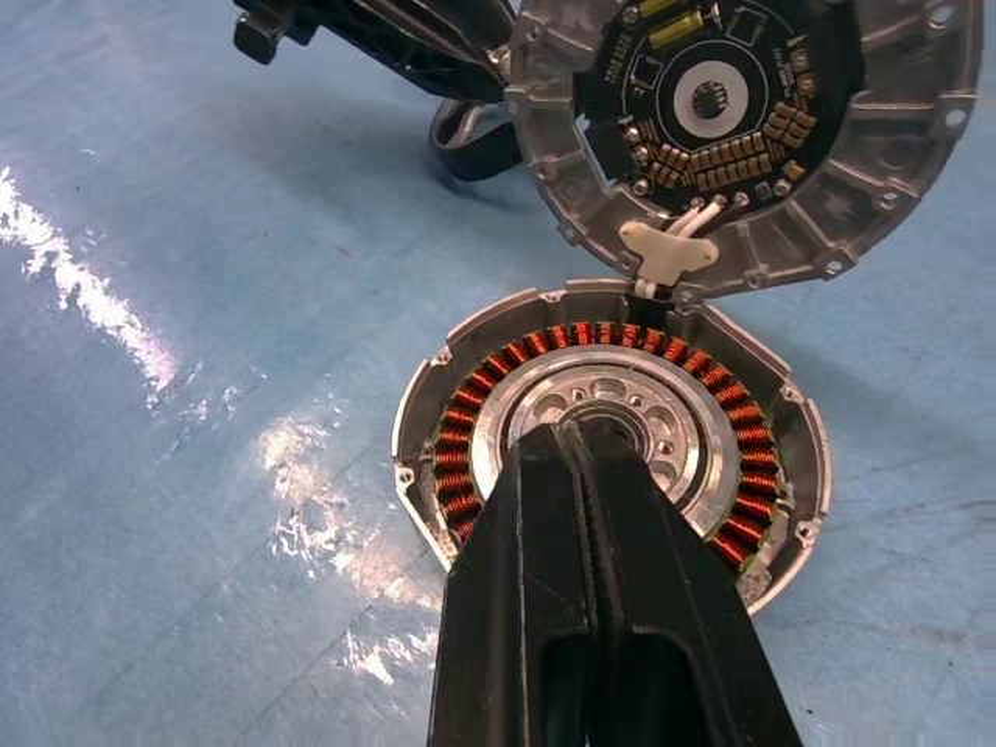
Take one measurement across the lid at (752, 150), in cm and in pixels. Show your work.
Real span ~ 9.1 cm
Edge pixels: (523, 150), (951, 150)
Apparent span = 951 - 523 = 428 px
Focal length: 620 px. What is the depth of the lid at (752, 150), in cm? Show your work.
Distance from the camera = focal length * real span / apparent span = 620 * 9.1 / 428 = 13.2 cm
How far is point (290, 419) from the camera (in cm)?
19.7
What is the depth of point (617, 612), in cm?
6.0
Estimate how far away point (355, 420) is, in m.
0.194
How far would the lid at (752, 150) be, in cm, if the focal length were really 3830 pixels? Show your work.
Distance from the camera = focal length * real span / apparent span = 3830 * 9.1 / 428 = 81.4 cm
